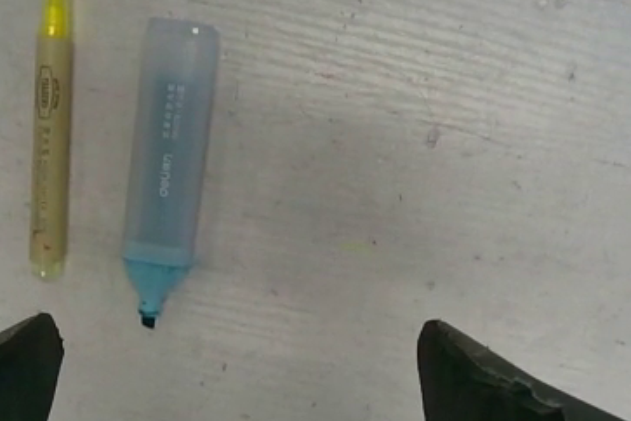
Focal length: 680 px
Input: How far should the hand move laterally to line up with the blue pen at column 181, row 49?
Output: left by 2.1 cm
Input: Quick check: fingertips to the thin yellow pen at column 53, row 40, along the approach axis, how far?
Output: 11.3 cm
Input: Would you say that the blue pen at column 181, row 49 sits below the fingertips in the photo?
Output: no
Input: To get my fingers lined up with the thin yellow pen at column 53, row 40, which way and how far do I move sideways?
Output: left by 6.3 cm
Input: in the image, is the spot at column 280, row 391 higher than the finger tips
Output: no
